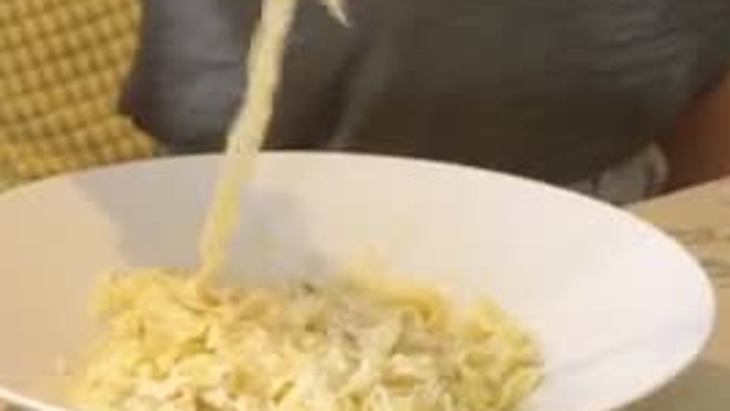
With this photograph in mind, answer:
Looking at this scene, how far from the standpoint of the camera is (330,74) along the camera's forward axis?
1.30m

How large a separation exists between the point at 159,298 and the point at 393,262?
13 cm

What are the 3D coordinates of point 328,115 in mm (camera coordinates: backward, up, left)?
(-1322, 50, 20)

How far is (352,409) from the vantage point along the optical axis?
92 cm

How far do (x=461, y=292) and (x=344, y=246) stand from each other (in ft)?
0.20

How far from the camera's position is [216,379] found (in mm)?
924

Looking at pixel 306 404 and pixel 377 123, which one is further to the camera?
pixel 377 123

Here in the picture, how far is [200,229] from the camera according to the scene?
108 centimetres

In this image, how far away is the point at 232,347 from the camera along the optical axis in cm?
95

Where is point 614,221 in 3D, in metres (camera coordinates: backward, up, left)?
(-1.08, -0.01, -0.11)

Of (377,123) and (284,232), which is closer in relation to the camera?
(284,232)

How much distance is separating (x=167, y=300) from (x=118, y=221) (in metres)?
0.09

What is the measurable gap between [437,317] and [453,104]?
0.30 meters

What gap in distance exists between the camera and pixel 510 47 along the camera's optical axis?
51.1 inches

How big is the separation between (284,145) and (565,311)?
1.10 feet

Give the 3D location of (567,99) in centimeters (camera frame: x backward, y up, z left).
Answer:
(-132, 6, -11)

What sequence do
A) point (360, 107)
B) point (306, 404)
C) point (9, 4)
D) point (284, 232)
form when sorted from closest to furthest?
point (306, 404)
point (284, 232)
point (360, 107)
point (9, 4)

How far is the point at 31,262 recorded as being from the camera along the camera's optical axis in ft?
3.38

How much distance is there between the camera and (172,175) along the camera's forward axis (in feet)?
3.57

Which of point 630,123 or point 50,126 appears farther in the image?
point 50,126

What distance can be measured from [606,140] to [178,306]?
432 millimetres

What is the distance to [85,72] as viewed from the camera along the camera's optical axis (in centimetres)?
173

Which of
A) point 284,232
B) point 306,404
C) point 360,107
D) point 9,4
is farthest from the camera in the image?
point 9,4
